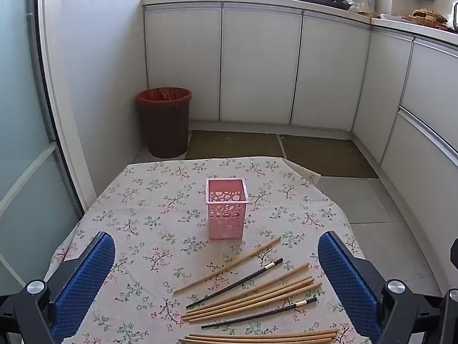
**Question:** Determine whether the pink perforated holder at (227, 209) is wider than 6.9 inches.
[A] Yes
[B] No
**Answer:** [B] No

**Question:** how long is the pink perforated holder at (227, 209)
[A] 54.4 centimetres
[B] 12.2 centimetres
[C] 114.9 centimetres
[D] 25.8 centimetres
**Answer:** [B] 12.2 centimetres

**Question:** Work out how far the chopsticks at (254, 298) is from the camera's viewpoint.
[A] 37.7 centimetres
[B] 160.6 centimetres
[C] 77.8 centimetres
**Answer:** [A] 37.7 centimetres

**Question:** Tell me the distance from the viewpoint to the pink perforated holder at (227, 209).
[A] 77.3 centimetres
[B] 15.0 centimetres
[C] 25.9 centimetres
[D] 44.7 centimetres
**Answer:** [D] 44.7 centimetres

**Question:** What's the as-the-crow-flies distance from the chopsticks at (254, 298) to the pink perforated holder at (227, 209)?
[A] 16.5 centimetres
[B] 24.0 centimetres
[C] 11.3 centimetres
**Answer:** [A] 16.5 centimetres

